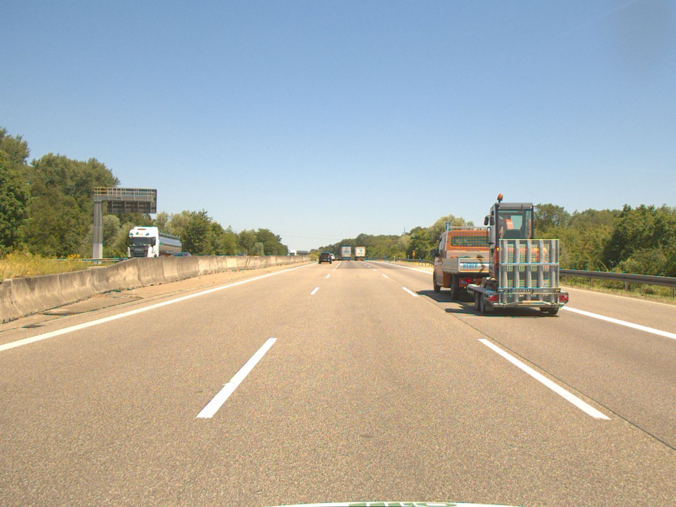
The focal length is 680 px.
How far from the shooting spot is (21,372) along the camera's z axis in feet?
28.1

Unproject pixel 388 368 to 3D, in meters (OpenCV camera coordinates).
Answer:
(0.66, 1.44, 8.93)

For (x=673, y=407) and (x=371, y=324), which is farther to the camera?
(x=371, y=324)

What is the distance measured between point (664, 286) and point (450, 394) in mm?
22910

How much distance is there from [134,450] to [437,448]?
7.60 ft

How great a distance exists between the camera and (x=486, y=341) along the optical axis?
11.7 m

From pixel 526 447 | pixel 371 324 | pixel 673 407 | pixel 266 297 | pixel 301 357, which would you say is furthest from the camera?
pixel 266 297

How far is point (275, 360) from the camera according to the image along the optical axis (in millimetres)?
9588

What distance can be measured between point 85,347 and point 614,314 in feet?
40.9

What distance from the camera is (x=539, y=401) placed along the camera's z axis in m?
7.01

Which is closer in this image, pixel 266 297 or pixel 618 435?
pixel 618 435

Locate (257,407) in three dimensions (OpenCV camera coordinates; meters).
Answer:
(-0.79, 1.43, 6.71)

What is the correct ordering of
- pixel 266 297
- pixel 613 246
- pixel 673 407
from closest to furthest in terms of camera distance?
pixel 673 407 < pixel 266 297 < pixel 613 246

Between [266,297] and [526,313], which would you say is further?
[266,297]

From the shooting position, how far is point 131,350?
34.7ft

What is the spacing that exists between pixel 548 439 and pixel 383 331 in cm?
765

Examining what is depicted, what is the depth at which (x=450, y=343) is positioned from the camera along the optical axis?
37.4 ft

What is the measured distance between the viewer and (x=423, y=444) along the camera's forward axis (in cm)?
540

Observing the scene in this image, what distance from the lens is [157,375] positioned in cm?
837

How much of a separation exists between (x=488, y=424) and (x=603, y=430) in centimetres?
98

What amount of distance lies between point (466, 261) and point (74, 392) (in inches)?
554

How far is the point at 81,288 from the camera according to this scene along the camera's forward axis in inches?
825

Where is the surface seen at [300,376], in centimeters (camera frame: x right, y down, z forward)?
(-45, 144, 839)
